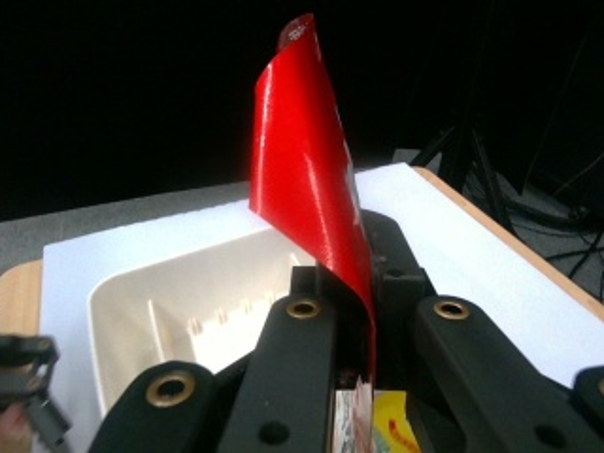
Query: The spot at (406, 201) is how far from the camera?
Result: Around 21.8 in.
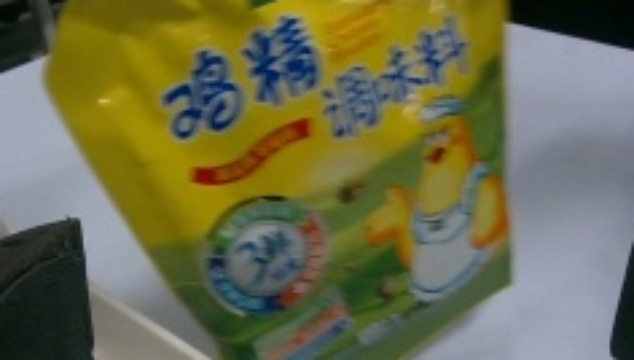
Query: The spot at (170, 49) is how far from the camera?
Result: Around 6.4 in.
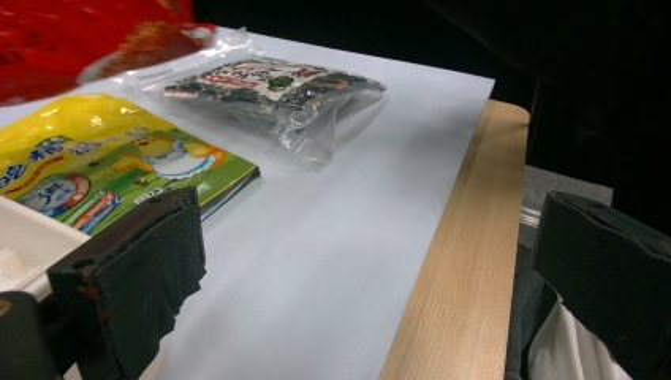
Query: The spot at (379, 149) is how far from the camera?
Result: Around 12.3 in.
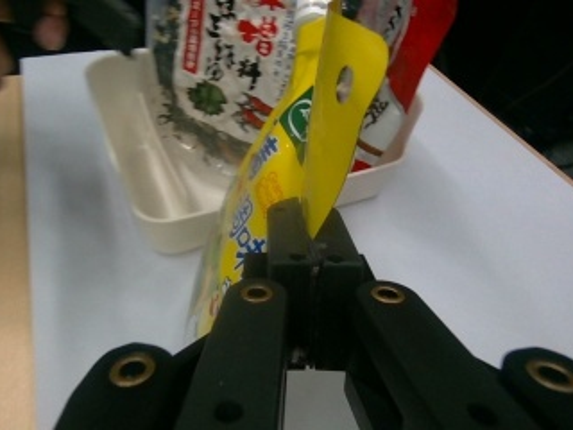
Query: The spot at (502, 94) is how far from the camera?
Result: Around 57.2 in.
